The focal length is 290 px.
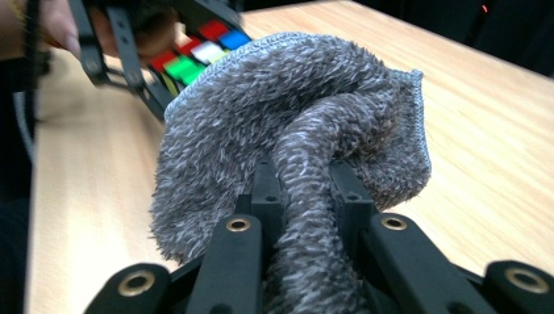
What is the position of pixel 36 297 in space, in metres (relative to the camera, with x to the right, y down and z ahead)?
(-0.144, 0.084, 0.169)

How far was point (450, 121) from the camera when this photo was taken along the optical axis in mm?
313

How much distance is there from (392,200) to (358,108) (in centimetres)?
4.9

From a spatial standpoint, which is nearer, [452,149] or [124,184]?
[124,184]

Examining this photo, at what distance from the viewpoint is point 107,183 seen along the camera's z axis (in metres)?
0.235

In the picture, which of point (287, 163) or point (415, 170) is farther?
point (415, 170)

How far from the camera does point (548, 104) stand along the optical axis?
34.4 cm

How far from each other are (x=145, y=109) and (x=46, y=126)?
95 millimetres

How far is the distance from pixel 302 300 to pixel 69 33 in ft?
0.678

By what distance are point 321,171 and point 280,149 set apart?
0.050 feet

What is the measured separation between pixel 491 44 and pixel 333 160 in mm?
1699

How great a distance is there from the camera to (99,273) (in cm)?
18.1

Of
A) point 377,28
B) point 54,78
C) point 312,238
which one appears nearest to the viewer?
point 312,238

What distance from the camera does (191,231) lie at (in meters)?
0.093

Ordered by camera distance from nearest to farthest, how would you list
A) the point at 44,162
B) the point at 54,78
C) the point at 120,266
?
the point at 120,266 < the point at 44,162 < the point at 54,78

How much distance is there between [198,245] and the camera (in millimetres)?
92

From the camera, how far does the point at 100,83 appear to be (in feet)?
0.569

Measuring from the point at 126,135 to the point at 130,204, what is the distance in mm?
90

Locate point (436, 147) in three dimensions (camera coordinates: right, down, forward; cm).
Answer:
(15.6, -0.9, 28.0)

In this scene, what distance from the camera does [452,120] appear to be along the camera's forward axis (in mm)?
314

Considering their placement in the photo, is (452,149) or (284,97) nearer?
(284,97)

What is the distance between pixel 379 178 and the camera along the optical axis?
0.367 feet

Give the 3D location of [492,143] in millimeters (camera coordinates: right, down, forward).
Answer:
(217, -13, 286)
